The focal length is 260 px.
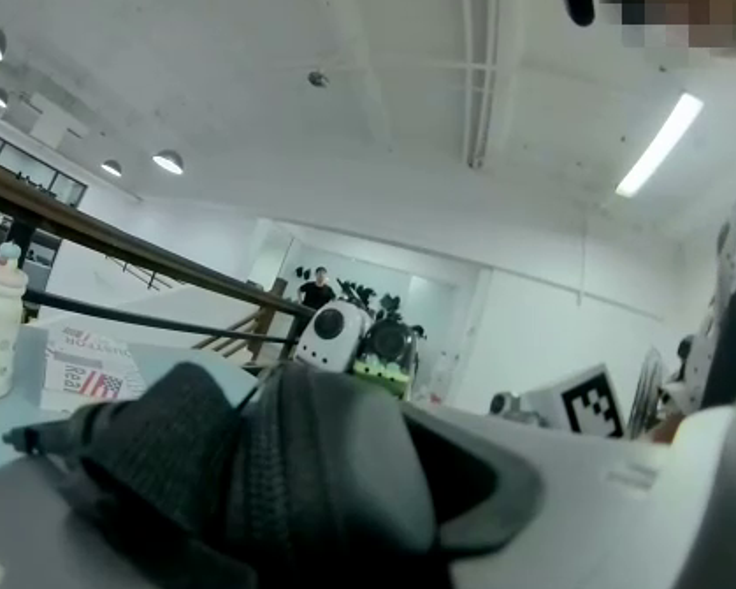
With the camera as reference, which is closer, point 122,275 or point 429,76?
point 429,76

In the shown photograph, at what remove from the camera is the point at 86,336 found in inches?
13.71

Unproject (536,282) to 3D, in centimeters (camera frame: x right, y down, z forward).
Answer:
(192.2, -11.2, 283.1)

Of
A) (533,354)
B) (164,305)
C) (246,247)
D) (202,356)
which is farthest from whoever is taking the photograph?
(246,247)

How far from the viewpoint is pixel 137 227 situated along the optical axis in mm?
4415

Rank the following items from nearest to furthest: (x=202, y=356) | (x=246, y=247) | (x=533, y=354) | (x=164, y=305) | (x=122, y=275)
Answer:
1. (x=202, y=356)
2. (x=164, y=305)
3. (x=533, y=354)
4. (x=246, y=247)
5. (x=122, y=275)

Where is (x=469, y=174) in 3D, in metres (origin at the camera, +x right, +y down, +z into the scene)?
(1.332, -1.486, 3.124)

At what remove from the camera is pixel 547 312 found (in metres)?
2.752

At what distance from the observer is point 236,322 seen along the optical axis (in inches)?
115.49

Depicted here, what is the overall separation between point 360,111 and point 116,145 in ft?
17.292

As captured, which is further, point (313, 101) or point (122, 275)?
point (122, 275)

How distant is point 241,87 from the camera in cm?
261.6

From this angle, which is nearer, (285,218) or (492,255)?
(492,255)

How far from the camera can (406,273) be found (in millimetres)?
4920

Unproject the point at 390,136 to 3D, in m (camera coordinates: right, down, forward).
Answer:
(0.365, -2.128, 3.238)

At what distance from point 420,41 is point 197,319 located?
3501mm

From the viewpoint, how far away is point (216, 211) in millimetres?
3961

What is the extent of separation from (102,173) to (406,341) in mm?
6811

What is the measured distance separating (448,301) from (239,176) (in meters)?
4.215

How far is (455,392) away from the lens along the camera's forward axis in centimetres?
286.9

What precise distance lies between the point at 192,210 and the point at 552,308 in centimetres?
578.2

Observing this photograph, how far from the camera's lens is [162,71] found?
2.190 m

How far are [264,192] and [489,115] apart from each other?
3.173m
